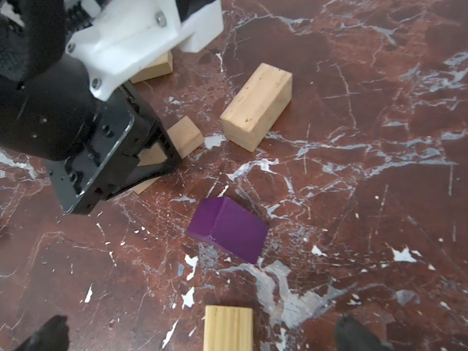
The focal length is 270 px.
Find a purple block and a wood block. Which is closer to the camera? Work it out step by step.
Purple block: pixel (223, 225), depth ≈ 18.2 cm
Wood block: pixel (252, 112), depth ≈ 21.0 cm
Compare the depths: 18.2 < 21.0
Closer: purple block
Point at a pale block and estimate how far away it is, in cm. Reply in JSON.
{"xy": [228, 326], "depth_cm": 16.8}
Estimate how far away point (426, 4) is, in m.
0.243
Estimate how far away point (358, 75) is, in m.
0.232
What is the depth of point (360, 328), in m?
0.083
